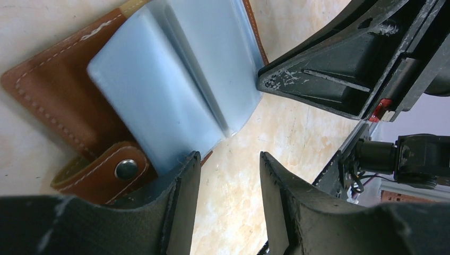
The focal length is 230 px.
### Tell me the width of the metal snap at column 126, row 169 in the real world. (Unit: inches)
Roughly 0.4 inches

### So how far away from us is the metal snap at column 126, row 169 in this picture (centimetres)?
Roughly 11.0 centimetres

